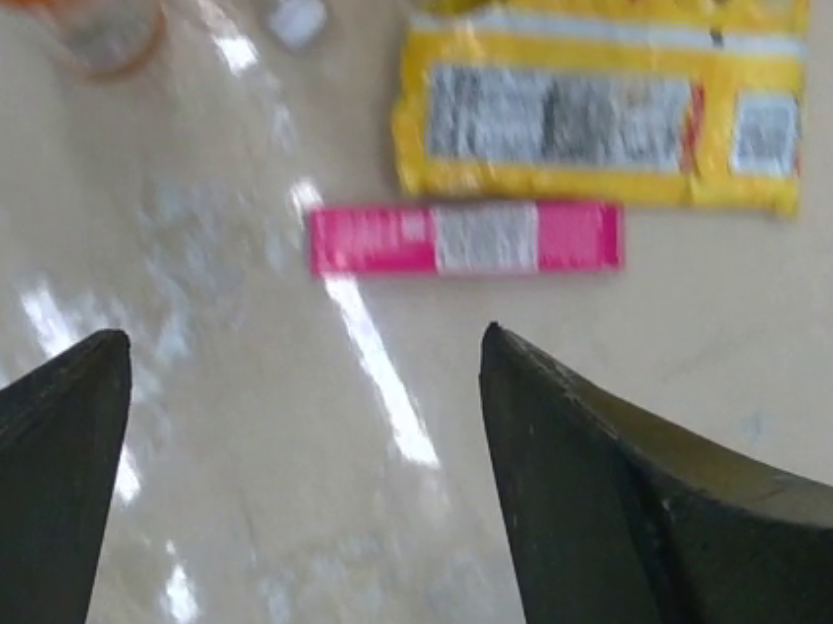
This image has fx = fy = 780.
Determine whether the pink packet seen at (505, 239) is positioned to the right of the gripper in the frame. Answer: yep
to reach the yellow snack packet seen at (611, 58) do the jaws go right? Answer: yep
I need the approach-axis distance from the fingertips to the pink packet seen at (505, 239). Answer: 185 millimeters
